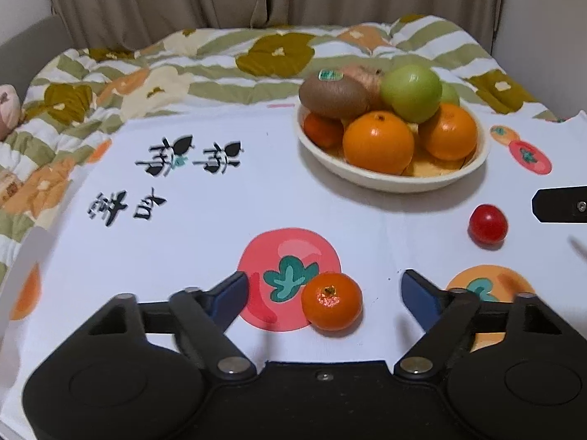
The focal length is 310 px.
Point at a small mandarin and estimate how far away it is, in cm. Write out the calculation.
Pixel: (332, 302)
Opposite edges: (301, 302), (362, 302)
Size in the image = 362 − 301 = 61 px
Physical size ≈ 3.7 cm
Depth = focal length × physical size / size in the image = 310 × 3.7 / 61 = 18.8 cm
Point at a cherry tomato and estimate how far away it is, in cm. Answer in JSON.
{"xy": [487, 223], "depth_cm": 21.7}
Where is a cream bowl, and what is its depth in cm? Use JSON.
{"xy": [474, 162], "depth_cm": 24.5}
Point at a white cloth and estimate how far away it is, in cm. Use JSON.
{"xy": [205, 241], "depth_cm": 23.7}
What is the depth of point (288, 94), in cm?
75.4
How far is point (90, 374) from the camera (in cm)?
4.6
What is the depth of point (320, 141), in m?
0.285
